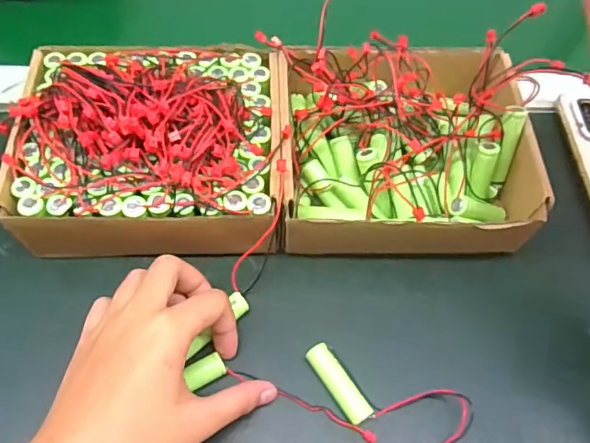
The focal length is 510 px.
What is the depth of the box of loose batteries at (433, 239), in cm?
34.0
